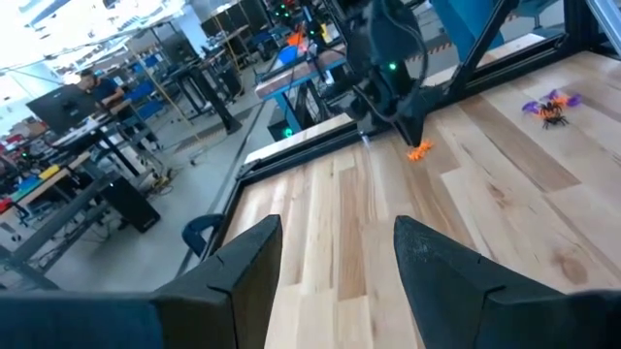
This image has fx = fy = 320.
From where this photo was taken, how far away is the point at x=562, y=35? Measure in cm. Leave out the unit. 56
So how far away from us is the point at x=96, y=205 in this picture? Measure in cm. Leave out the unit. 339
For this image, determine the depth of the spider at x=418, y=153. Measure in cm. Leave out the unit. 54
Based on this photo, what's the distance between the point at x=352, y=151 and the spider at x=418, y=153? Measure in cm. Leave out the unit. 15
